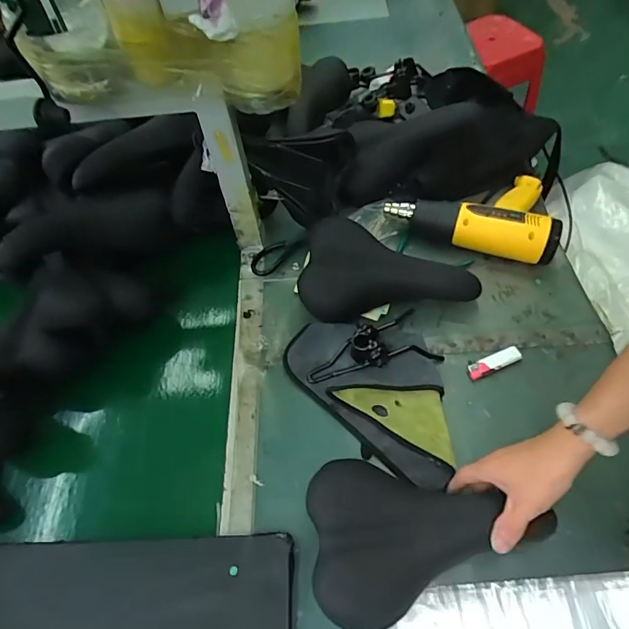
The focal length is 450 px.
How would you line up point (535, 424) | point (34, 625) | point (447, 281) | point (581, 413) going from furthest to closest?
point (447, 281) → point (535, 424) → point (34, 625) → point (581, 413)

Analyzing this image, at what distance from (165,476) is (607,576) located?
0.545 metres

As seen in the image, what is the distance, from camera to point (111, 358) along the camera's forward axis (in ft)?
2.290

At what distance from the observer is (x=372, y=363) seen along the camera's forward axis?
60.7 centimetres

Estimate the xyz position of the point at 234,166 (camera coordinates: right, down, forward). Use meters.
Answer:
(-0.111, -0.204, 0.622)

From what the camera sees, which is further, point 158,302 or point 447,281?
point 158,302

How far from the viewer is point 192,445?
2.220 feet

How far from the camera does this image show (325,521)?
1.543 ft

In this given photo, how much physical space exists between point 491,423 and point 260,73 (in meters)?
0.515

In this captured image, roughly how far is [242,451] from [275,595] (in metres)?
0.166

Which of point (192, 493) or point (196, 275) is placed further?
point (196, 275)

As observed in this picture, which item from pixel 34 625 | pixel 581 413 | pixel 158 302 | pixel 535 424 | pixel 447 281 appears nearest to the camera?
pixel 581 413

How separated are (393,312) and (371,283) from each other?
70 mm

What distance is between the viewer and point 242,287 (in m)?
0.733

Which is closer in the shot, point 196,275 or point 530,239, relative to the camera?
point 530,239

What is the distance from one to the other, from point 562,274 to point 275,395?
48.5 cm

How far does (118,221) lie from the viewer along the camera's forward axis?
0.688m

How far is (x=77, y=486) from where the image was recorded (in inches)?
22.73

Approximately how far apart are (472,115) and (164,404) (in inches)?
26.78

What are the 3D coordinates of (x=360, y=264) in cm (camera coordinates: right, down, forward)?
(6.5, -7.1, 63.4)

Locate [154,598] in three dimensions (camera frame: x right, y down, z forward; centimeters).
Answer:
(-17.2, 30.4, 48.2)

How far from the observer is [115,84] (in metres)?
0.503

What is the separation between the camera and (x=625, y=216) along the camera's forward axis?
1166mm
